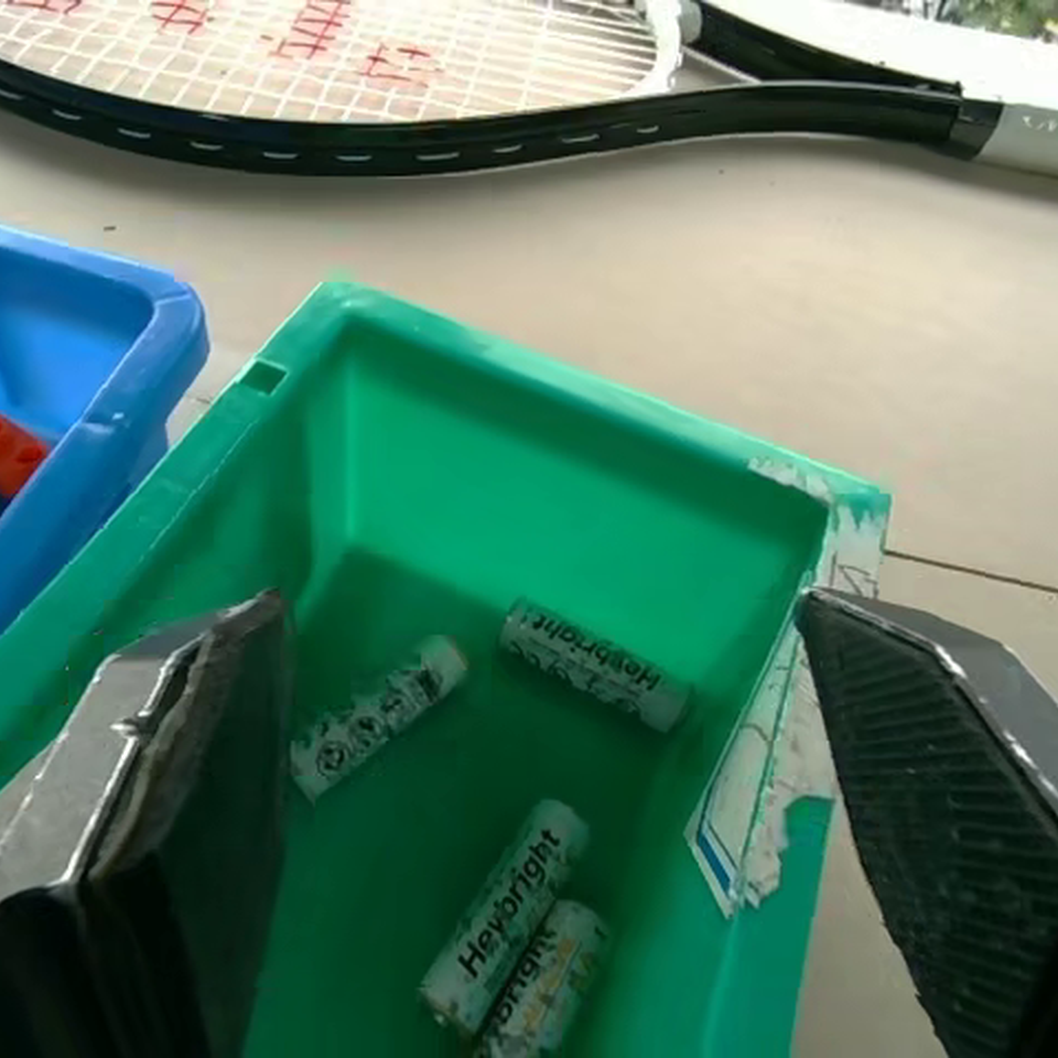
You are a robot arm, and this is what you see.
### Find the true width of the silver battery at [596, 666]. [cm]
1.3cm

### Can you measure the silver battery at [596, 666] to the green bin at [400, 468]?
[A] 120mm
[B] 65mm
[B]

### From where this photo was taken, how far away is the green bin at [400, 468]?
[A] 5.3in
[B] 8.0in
[B]

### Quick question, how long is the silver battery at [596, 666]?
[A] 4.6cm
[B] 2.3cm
[A]

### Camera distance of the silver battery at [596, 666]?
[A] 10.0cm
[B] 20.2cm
[B]

